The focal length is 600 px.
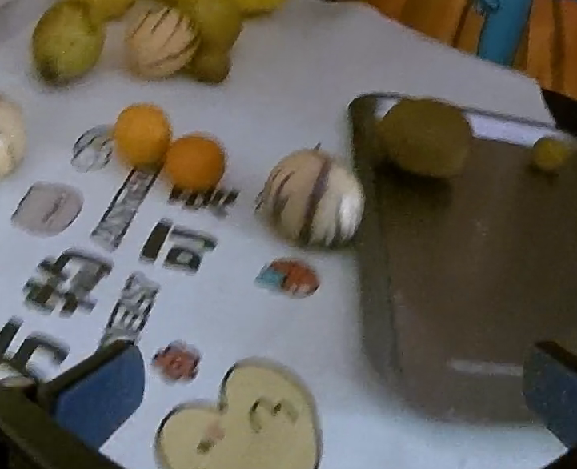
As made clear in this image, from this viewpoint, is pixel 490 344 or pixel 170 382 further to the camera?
pixel 490 344

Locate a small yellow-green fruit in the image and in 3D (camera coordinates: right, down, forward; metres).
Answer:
[553,153], at (0.200, -0.061, 0.416)

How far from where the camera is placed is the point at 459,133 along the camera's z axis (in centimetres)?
36.9

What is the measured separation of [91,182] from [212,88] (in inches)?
5.90

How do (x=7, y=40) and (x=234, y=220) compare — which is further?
(x=7, y=40)

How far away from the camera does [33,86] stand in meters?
0.36

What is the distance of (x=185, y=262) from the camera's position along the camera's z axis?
278mm

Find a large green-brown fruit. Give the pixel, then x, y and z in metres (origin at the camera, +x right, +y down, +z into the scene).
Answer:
[425,137], at (0.087, -0.062, 0.367)

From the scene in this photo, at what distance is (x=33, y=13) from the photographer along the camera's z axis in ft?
1.44

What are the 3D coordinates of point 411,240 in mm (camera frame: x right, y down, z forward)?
(71, 4, 336)

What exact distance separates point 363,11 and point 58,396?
0.63 metres

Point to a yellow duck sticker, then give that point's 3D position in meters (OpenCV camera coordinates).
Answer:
[241, 433], at (-0.018, 0.075, 0.214)

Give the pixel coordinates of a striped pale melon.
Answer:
(317, 201)

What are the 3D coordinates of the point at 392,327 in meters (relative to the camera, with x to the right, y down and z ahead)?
(0.047, 0.043, 0.265)

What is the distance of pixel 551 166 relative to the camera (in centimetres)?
42.0

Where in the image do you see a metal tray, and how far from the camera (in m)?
(489, 289), 0.313 m

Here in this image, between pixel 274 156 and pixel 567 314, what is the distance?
0.662ft

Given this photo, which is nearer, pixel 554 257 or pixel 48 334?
pixel 48 334

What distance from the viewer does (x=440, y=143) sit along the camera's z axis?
0.37 meters

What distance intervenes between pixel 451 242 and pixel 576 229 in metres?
0.11

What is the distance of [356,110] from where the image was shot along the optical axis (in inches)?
16.88

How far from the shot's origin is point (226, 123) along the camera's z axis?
1.274 ft
